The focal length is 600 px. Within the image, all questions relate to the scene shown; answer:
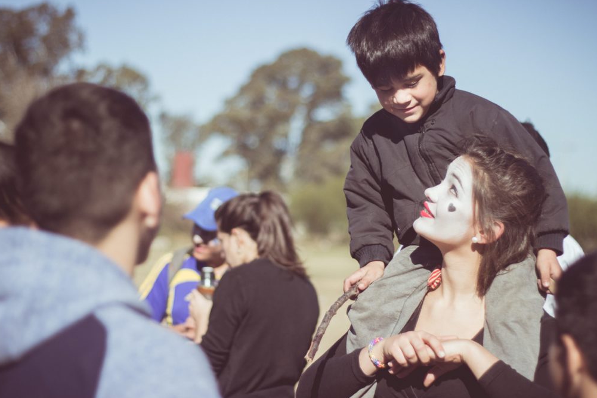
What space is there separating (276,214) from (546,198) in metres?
2.08

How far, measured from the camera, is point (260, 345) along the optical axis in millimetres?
3642

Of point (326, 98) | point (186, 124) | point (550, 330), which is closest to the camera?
point (550, 330)

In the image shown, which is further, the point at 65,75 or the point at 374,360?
the point at 65,75

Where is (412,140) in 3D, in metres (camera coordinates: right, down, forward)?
(0.53, -0.27, 2.83)

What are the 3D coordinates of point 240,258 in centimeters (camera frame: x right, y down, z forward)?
(-40, 41, 415)

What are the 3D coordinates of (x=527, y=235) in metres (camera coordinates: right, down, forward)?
(0.94, 0.15, 2.49)

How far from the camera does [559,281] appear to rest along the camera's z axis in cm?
155

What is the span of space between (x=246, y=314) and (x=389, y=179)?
1355 millimetres

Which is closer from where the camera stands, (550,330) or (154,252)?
(550,330)

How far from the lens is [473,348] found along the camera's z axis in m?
2.17

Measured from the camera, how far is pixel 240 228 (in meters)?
4.19

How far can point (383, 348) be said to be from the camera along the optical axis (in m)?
2.32

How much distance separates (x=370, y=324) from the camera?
99.7 inches

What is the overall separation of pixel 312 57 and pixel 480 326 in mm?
50584

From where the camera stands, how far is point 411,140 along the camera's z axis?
2834 mm

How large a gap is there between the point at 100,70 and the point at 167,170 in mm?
28966

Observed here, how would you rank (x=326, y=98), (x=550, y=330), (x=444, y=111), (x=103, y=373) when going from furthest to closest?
1. (x=326, y=98)
2. (x=444, y=111)
3. (x=550, y=330)
4. (x=103, y=373)

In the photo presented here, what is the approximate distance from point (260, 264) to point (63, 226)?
2.46 metres

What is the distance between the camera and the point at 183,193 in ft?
130

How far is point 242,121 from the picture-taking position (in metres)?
50.0

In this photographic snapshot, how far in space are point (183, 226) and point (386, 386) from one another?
31031mm
